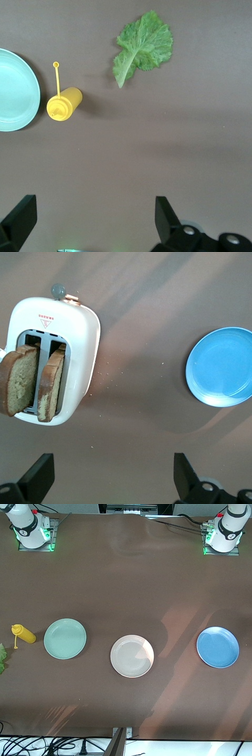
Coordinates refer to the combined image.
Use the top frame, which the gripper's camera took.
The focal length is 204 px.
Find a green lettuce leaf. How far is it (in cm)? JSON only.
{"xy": [144, 46], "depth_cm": 44.5}
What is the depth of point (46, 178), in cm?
57.6
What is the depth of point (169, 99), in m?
0.497
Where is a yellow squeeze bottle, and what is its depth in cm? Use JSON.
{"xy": [63, 103], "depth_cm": 36.1}
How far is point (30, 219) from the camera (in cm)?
14.0
